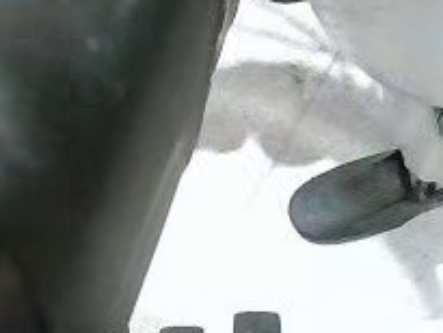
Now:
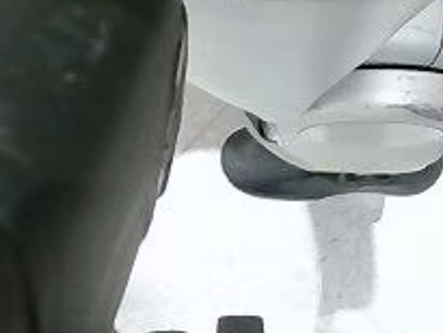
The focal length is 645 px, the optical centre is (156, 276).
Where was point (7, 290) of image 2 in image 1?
on the gripper
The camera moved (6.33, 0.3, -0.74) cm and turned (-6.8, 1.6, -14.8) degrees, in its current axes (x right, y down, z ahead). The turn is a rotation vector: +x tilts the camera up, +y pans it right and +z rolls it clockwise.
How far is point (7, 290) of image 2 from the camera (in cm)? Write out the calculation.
Match in image 1: it moves with the camera, so can't triangulate
Depth: about 5.3 cm
